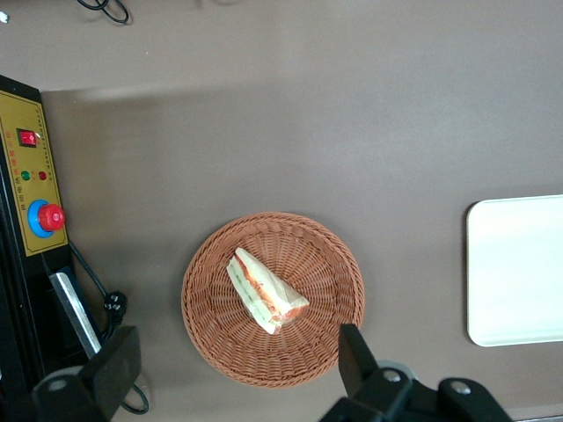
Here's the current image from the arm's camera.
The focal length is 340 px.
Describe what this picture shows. A grey surface seen from above holds a wicker basket with a sandwich in it, a white tray on the right, and a black machine with a yellow control panel on the left, with dark gripper parts at the bottom edge.
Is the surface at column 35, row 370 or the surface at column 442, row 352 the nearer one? The surface at column 35, row 370
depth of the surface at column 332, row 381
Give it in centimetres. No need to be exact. 62cm
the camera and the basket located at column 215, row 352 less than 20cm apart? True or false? False
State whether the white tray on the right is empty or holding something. Empty, as far as visible
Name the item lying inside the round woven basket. A sandwich is in the round woven basket.
